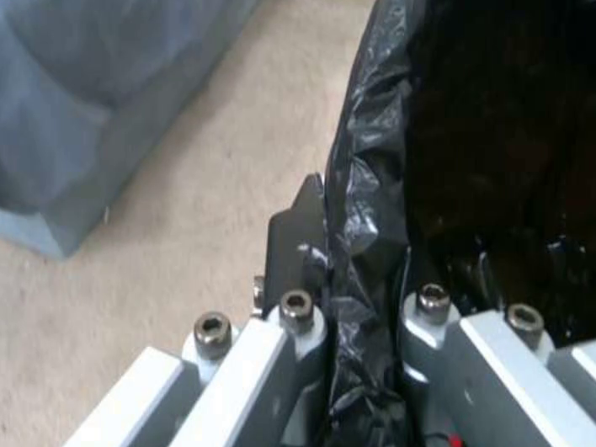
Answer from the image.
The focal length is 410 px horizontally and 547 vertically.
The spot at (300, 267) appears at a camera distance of 4.4 in.
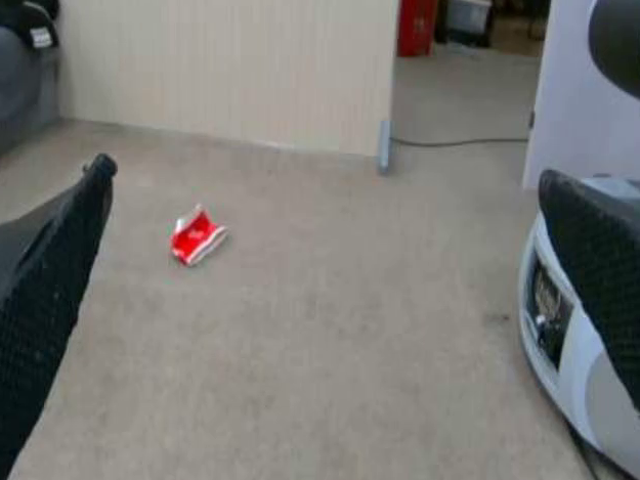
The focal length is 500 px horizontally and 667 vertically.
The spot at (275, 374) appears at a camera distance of 34.1 in.
